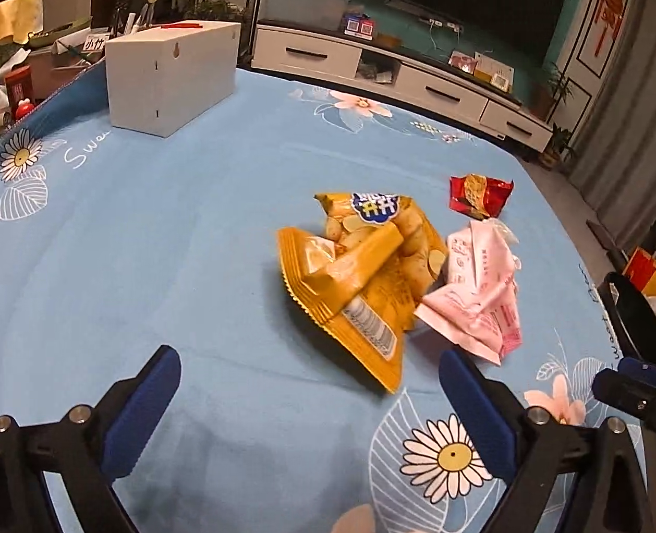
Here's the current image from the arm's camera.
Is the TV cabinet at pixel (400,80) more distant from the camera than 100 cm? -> yes
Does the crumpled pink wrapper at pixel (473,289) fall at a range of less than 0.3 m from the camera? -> yes
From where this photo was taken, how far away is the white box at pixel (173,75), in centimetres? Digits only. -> 27.1
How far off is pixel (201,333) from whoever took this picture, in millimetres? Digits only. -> 180
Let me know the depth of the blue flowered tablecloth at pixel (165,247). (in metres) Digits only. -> 0.214
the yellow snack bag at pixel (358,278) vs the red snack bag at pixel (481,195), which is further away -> red snack bag
